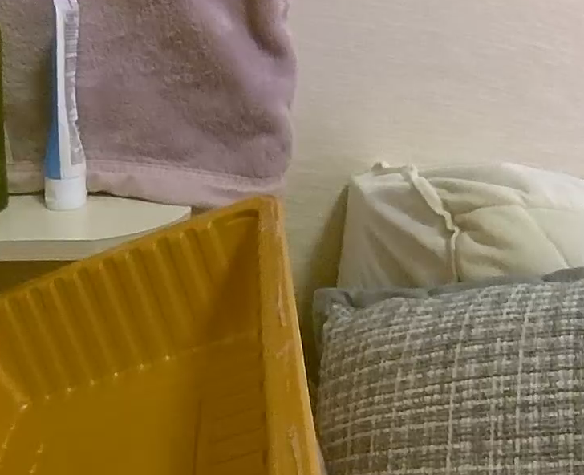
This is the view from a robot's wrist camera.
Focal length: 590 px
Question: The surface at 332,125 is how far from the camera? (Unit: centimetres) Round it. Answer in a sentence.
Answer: It's roughly 44 centimeters from the lens.

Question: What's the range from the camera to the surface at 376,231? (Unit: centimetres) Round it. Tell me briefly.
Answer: Estimated at 40 centimeters.

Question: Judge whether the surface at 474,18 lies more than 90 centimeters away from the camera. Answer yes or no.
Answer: No.

